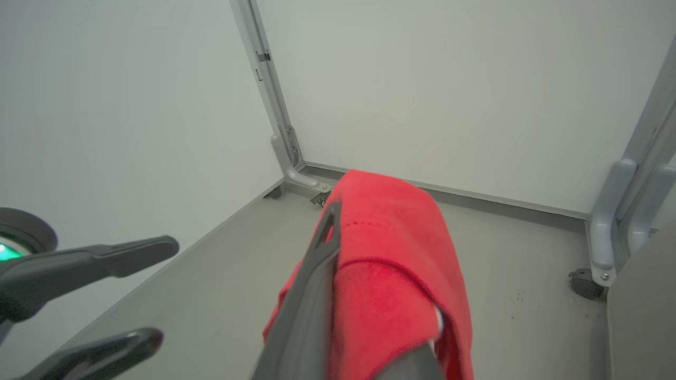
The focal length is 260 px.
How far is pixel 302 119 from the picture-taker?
1.008 metres

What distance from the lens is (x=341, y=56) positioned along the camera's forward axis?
76.8cm

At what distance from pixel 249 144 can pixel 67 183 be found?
0.489 meters

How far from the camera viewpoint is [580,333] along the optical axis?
513 mm

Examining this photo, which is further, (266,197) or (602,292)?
(266,197)

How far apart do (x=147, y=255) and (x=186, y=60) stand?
0.747 m

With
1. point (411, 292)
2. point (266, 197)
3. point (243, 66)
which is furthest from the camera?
point (266, 197)

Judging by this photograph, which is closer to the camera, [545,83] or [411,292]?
[411,292]

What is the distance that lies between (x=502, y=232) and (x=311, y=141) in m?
0.754

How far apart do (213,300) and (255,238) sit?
25.8cm

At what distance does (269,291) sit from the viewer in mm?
747

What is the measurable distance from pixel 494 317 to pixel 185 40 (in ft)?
3.370

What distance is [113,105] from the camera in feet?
1.855

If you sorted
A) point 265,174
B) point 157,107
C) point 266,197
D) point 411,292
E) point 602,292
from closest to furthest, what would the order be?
point 411,292, point 602,292, point 157,107, point 265,174, point 266,197

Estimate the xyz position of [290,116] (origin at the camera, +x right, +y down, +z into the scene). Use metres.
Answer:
(-0.199, -0.376, 1.036)

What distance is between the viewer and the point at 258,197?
0.985 meters

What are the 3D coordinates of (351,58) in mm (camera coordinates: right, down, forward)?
(36, -449, 754)

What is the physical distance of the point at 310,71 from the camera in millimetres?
857

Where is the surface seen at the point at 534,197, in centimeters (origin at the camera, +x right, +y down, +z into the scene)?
(54.1, -3.3, 70.1)

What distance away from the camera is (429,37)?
616 mm

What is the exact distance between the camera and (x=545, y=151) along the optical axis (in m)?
0.621

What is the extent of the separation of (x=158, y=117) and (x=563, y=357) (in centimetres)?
107.7

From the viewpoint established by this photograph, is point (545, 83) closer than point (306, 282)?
No
